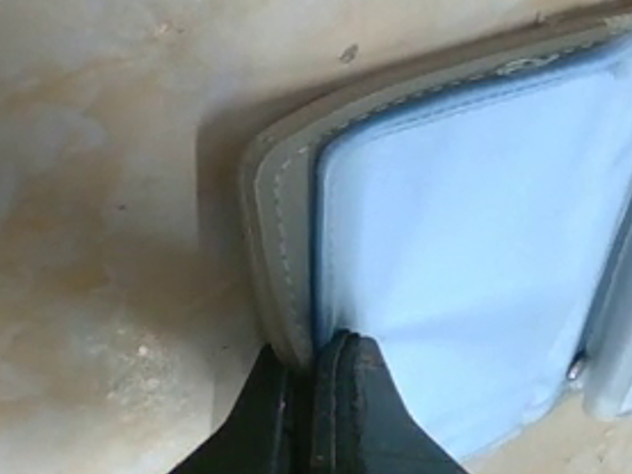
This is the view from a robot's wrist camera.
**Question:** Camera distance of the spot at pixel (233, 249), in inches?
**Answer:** around 5.2 in

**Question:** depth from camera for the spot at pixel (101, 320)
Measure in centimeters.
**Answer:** around 12.8 cm

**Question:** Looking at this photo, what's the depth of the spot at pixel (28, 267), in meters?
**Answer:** around 0.116 m

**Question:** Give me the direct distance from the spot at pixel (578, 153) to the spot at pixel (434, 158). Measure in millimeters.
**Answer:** around 30 mm

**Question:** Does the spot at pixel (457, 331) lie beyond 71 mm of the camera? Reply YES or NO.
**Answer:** YES

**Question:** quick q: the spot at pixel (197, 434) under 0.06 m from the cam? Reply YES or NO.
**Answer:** NO

